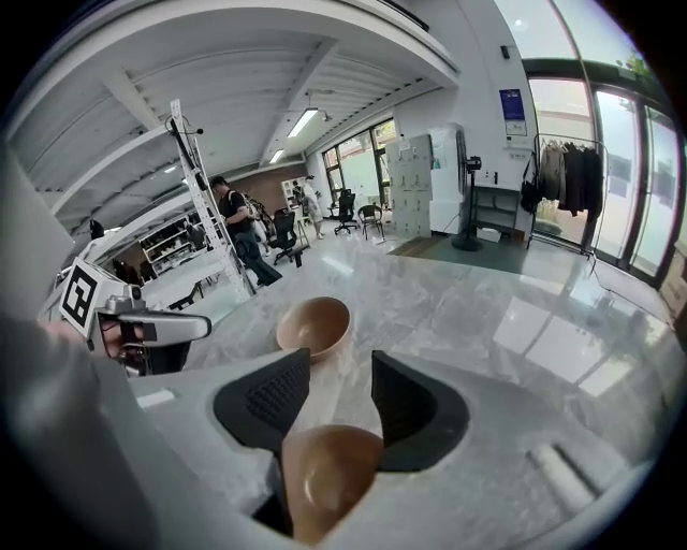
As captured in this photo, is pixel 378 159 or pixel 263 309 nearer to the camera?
pixel 263 309

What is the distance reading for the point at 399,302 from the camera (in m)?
0.302

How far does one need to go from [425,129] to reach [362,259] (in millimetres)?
3266

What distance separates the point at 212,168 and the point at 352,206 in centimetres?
431.5

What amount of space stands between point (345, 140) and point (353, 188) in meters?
1.714

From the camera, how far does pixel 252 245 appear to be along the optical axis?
3.409 feet

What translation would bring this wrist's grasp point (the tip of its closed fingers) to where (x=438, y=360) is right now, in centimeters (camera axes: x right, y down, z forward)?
(14.3, 7.0, 8.0)

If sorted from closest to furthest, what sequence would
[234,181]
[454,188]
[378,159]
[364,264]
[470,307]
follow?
1. [470,307]
2. [364,264]
3. [454,188]
4. [378,159]
5. [234,181]

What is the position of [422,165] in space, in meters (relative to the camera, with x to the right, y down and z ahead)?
(1.353, -1.711, 2.209)

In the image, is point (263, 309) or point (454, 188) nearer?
point (263, 309)

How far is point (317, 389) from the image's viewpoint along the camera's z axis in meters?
0.192

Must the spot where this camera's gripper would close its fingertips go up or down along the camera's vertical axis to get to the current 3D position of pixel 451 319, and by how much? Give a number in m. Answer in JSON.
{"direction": "down", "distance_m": 0.029}

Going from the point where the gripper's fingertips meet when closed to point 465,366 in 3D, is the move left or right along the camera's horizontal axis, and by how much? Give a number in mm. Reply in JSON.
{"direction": "right", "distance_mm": 174}

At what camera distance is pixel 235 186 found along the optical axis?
4398 millimetres

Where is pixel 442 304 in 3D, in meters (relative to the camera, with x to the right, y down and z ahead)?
(0.191, 0.062, 0.268)

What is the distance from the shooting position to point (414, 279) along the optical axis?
34.9cm

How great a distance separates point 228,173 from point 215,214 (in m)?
4.842

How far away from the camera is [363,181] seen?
4.288 metres

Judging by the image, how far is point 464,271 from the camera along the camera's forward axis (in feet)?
1.080

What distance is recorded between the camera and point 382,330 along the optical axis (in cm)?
25.7

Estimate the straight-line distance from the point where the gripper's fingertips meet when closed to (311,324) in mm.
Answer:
192

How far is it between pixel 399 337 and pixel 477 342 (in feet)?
0.393

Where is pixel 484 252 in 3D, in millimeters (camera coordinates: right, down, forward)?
(1811, -223, 1622)

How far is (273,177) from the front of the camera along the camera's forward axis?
484.6cm

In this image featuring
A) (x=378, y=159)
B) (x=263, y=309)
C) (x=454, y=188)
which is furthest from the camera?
(x=378, y=159)

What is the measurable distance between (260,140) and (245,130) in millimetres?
790

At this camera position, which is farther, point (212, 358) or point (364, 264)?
point (364, 264)
